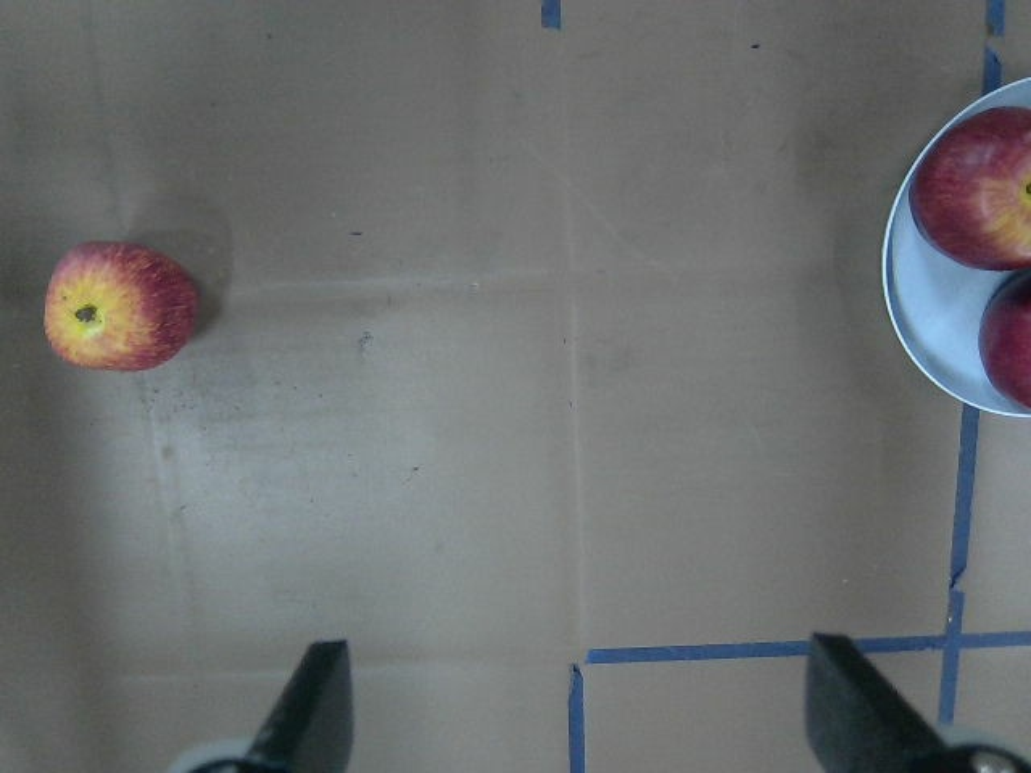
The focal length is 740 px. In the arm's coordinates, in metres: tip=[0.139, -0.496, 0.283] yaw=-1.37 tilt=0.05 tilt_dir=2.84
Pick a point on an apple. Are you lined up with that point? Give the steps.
Apple: pixel (120, 313)
Spot straight below the gripper: (553, 419)
Gap right in the image ≈ -0.216 m
Gap up in the image ≈ 0.068 m
Image right, in the arm's axes = (cos(yaw), sin(yaw)) = (cos(-1.37), sin(-1.37)) = (0.199, -0.980)
Image up, in the arm's axes = (-sin(yaw), cos(yaw)) = (0.980, 0.199)
Move = gap right × image right + gap up × image up = -0.216 × (0.199, -0.980) + 0.068 × (0.980, 0.199) = (0.024, 0.225) m
Target = tip + move = (0.139, -0.496) + (0.024, 0.225) = (0.163, -0.271) m
Distance to move = √(0.024² + 0.225²) = 0.226 m
Lined up (within 0.02 m)? 0.226 ≥ 0.02, so no
